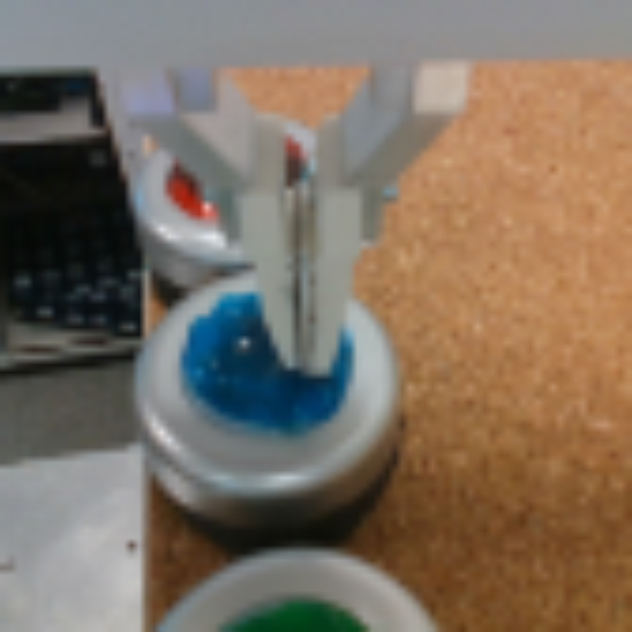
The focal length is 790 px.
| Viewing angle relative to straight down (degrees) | 40 |
